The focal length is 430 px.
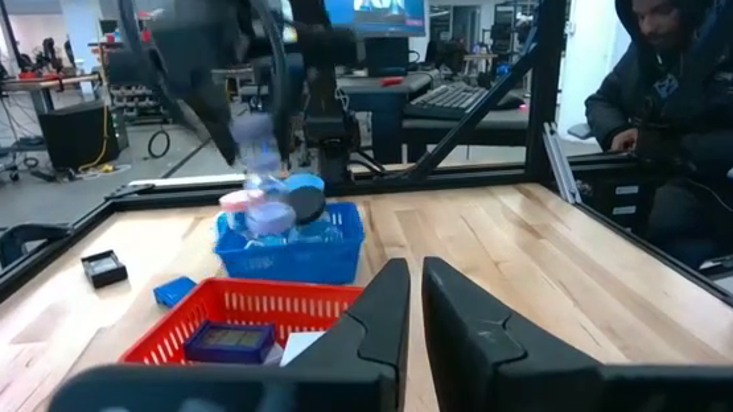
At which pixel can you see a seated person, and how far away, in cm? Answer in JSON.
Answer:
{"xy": [691, 103], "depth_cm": 72.1}

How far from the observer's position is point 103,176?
3842 millimetres

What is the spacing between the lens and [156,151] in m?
4.473

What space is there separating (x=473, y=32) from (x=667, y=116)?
374.6 centimetres

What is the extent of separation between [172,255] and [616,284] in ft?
1.703

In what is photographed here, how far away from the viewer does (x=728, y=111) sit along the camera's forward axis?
106.0 centimetres

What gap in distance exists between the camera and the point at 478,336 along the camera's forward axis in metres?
0.066

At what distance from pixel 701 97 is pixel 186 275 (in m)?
0.871

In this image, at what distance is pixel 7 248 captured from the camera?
54.5 cm

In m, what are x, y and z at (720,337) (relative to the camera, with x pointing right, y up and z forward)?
(0.301, -0.112, 0.353)

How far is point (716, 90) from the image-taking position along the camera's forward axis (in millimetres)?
1039

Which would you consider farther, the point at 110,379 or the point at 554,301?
the point at 554,301

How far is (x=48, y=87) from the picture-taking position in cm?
418.6

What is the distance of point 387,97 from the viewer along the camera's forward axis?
39.70 inches

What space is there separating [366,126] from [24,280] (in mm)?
728

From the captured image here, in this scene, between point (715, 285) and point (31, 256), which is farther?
point (31, 256)

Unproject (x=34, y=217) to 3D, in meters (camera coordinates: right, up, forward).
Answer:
(-2.300, -0.077, 2.999)

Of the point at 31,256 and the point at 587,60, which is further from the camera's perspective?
the point at 587,60
